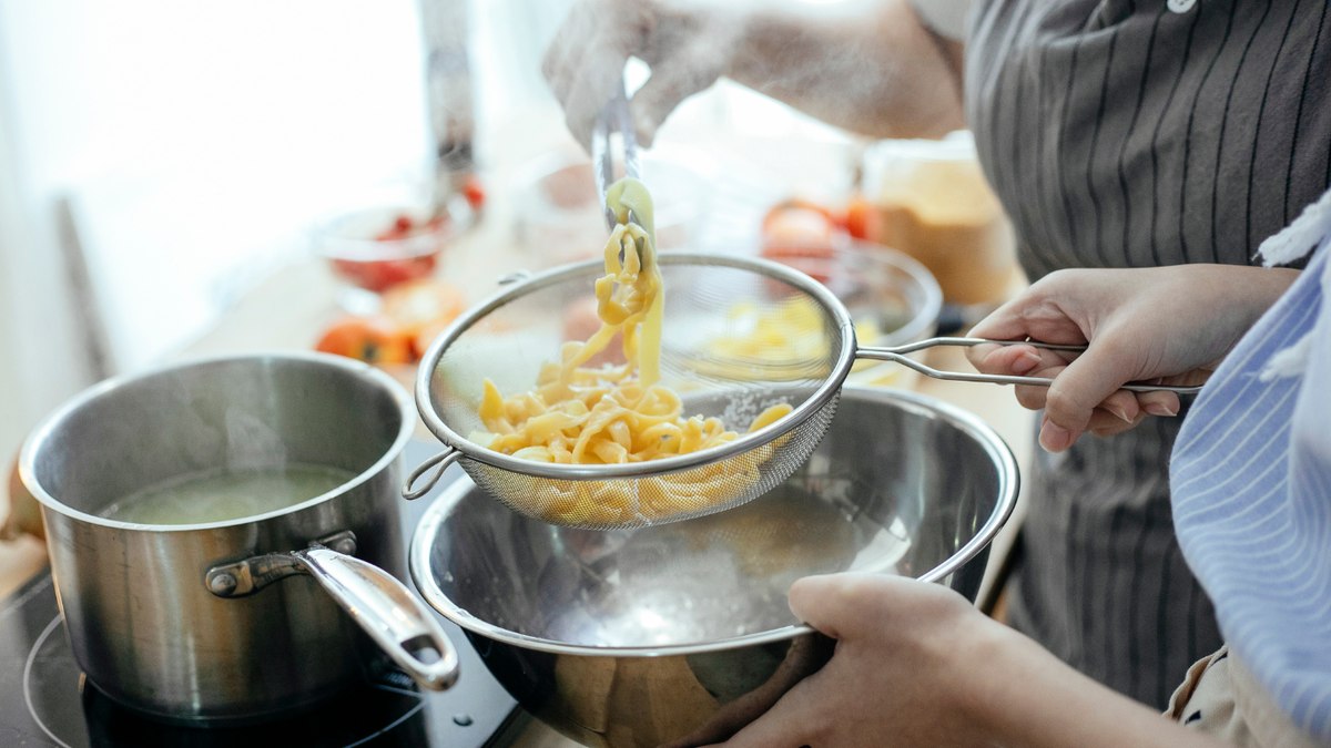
* **the stainless steel pot at (232, 570) depth estimate (cm):** 79
* **depth to the bowl of tomatoes at (387, 247) (cm):** 136
* **measured distance the stainless steel pot at (232, 570) to the spot at pixel (60, 191) (cm):** 91
* **the metal tongs at (606, 150) observed depth (cm):** 95
* **depth reading for the spot at pixel (60, 191) (cm):** 160
* **the spot at pixel (1182, 336)/the spot at pixel (1056, 519) farther from lens:** spot at pixel (1056, 519)
* **the bowl of tomatoes at (387, 247) distance from the metal tongs at (606, 150) (cm):** 45
